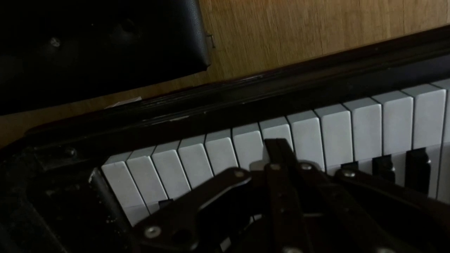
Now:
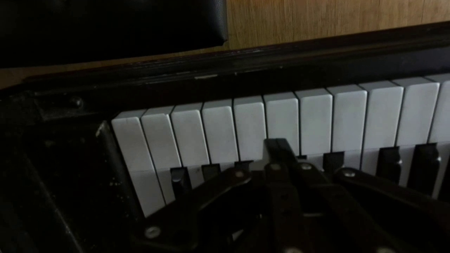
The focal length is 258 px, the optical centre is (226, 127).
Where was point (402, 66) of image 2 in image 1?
[350, 91]
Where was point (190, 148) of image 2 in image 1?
[173, 182]
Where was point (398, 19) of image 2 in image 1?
[380, 16]
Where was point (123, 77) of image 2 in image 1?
[109, 125]
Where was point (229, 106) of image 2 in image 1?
[201, 144]
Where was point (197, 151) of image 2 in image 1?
[179, 185]
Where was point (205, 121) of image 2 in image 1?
[182, 158]
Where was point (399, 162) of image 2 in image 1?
hidden
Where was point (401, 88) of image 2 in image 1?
[349, 112]
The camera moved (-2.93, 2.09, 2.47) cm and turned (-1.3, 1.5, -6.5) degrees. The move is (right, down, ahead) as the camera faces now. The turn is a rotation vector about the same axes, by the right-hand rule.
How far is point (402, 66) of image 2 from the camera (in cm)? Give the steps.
Same point in image 1: (350, 91)
Lens distortion: small
Without the rotation = (350, 91) rotated by (1.3, -1.5, 6.5) degrees = (346, 99)
Disparity in x = 346 - 402 = -56 px
Pixels from centre = 346 - 226 = 120 px
Depth = (focal length * move right - pixels from centre * move ahead) / disparity = (258 * (-2.93) - 120 * 2.47) / (-56) = (-755.94 - 296.4) / (-56) = -1052.34 / (-56) = 18.8 cm
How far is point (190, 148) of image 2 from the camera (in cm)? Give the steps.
Same point in image 1: (173, 182)
Lens distortion: small
Without the rotation = (173, 182) rotated by (1.3, -1.5, 6.5) degrees = (161, 169)
Disparity in x = 161 - 190 = -29 px
Pixels from centre = 161 - 226 = -65 px
Depth = (focal length * move right - pixels from centre * move ahead) / disparity = (258 * (-2.93) - (-65) * 2.47) / (-29) = (-755.94 - (-160.55)) / (-29) = -595.39 / (-29) = 20.5 cm
